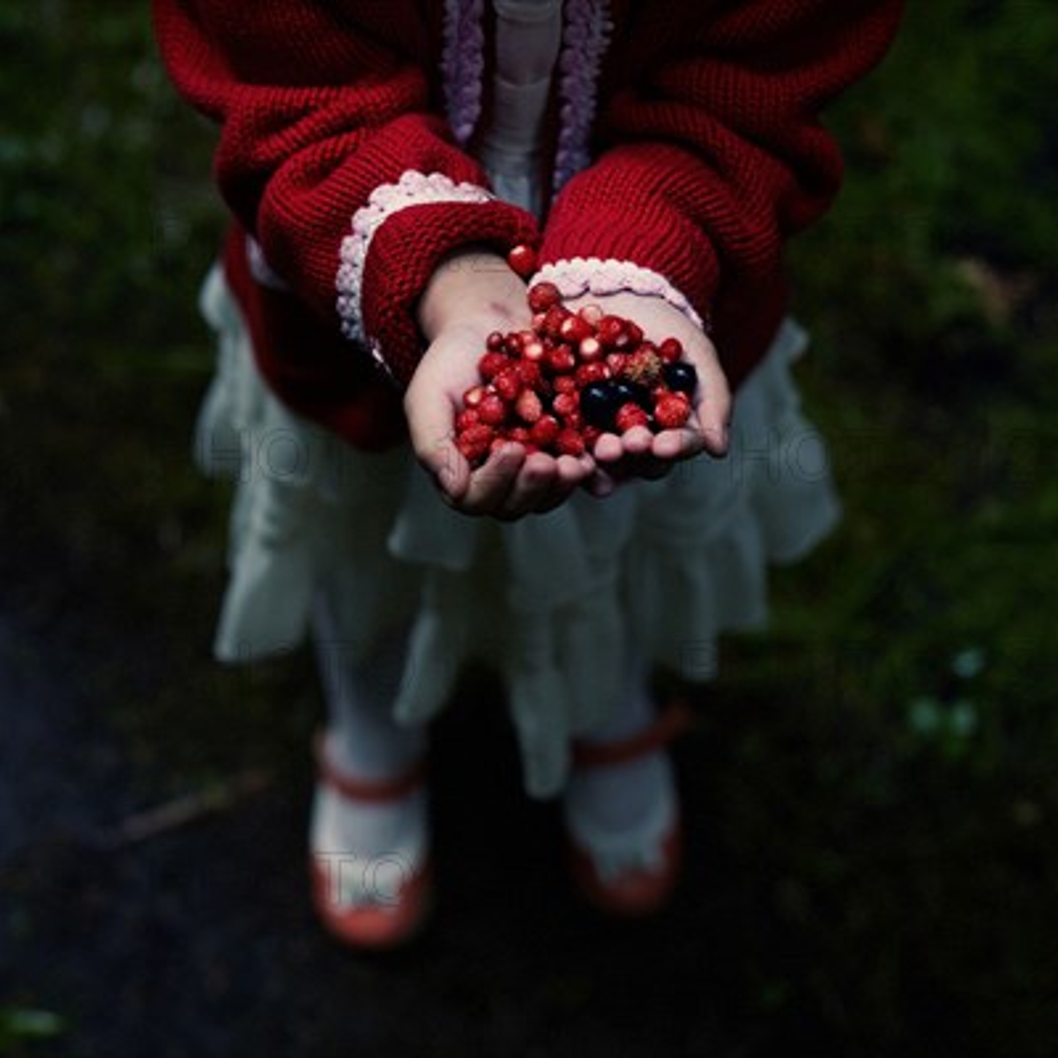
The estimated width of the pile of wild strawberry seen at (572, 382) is ninety-four millimetres.
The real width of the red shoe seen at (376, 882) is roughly seventy-three millimetres.
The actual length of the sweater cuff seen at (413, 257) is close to eighty-three millimetres.
